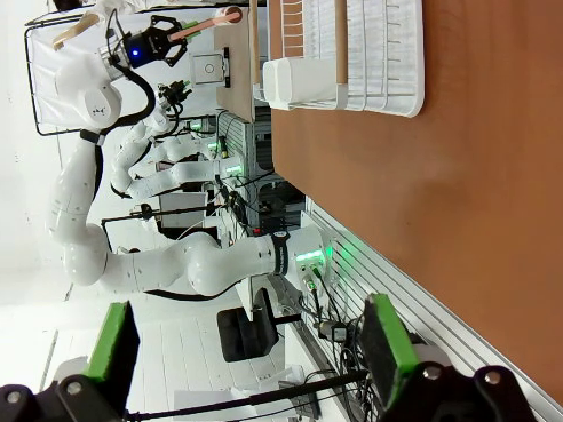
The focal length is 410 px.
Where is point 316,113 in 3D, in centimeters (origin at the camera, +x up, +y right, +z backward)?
(22.6, 8.3, -94.8)

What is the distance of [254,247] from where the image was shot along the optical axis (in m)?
1.13

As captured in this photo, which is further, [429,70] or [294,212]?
[294,212]

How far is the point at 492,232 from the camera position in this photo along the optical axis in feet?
1.48

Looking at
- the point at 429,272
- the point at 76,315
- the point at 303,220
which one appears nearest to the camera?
the point at 429,272

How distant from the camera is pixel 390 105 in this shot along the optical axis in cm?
59.9

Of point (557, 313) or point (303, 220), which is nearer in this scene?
point (557, 313)

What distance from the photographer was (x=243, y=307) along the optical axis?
11.932ft

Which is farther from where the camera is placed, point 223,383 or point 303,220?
point 223,383

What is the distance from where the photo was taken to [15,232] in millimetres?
3608

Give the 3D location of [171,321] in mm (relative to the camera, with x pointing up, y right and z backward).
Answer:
(-1012, -993, -3577)

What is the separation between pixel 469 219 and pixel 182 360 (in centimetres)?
315.0

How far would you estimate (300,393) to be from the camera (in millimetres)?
842

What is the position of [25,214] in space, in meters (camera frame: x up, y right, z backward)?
(-0.040, -2.538, -3.579)

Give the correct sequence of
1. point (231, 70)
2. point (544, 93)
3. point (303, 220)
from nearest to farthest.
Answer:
point (544, 93) → point (303, 220) → point (231, 70)

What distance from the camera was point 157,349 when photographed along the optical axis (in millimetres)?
3278

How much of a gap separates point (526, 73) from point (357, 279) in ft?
2.35

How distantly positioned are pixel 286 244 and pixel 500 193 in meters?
0.77

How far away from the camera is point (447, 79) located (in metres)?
0.49

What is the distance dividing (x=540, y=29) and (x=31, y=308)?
13.968ft

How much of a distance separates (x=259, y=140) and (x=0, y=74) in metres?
2.78

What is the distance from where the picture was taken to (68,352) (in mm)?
3057

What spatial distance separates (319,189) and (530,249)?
24.24 inches
